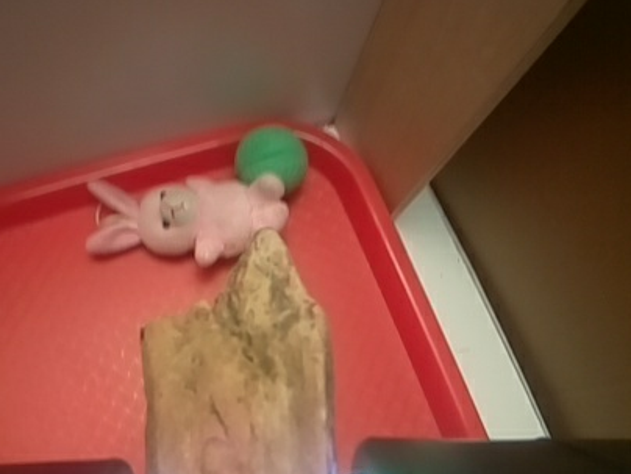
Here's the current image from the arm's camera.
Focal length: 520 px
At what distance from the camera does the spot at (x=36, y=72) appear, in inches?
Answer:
8.4
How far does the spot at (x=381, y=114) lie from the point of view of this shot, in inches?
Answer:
11.7
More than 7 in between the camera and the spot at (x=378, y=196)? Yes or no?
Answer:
yes
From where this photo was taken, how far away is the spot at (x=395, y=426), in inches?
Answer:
11.1
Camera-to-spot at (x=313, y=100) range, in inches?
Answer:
12.4
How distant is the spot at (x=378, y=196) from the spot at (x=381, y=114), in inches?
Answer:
1.8
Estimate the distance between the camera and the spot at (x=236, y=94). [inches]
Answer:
11.2
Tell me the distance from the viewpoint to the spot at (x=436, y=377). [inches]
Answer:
11.3
